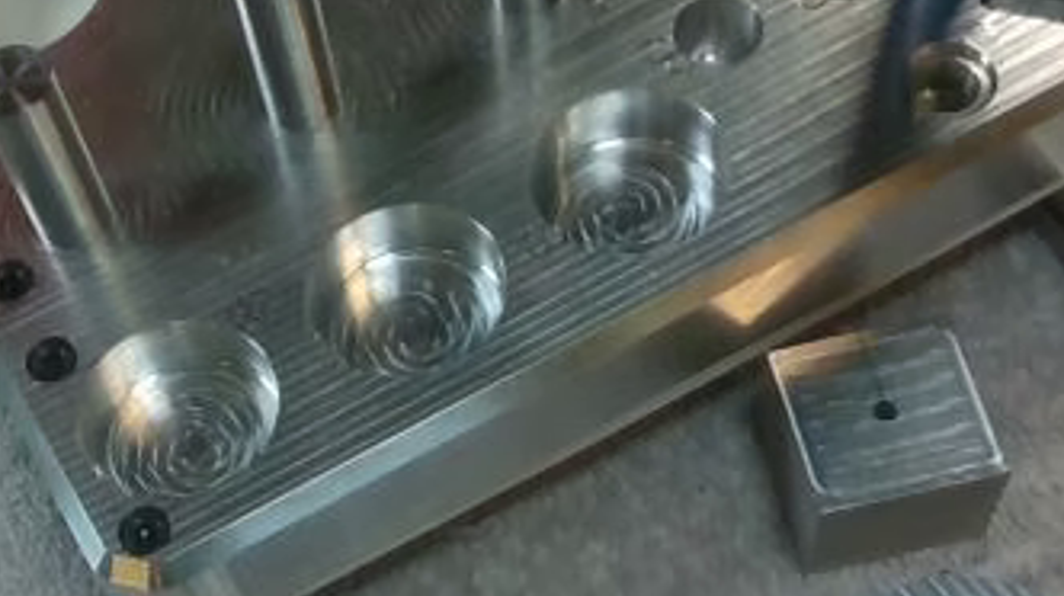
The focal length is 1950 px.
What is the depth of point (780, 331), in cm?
41.3
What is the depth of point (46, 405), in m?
0.390
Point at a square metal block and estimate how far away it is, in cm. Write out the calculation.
Location: (882, 443)
Edge pixels: (855, 336), (909, 550)
Size in pixels = sqrt((909 - 855)**2 + (550 - 336)**2) = 221 px
Real size ~ 4.6 cm
Distance from the camera = focal length * real size / size in pixels = 1950 * 4.6 / 221 = 40.6 cm
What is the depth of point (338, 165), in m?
0.406
